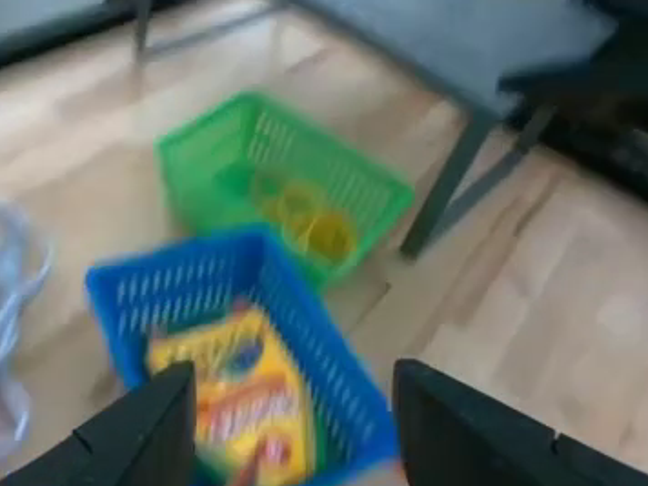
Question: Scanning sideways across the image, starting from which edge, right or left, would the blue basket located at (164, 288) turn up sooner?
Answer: Left

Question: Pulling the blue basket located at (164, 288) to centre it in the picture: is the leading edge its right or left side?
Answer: Right

